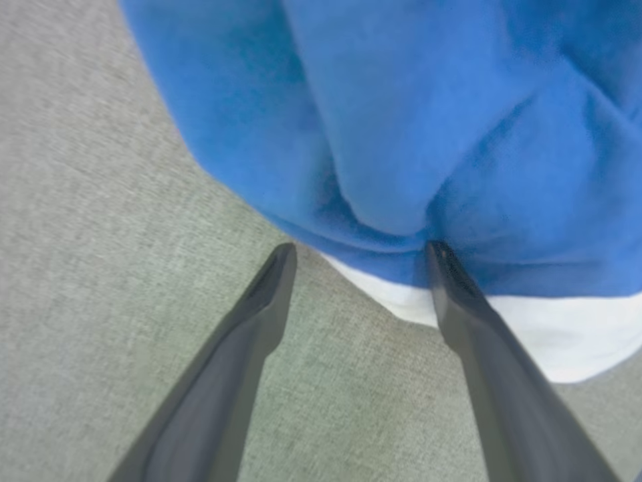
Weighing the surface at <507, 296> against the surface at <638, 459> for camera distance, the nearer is the surface at <507, 296>.
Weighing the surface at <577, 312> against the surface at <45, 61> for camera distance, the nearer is the surface at <577, 312>.
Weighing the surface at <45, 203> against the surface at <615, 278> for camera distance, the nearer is the surface at <615, 278>.
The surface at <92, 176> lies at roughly 0.11 m from the camera.
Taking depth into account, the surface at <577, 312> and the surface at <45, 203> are 0.17 m apart.
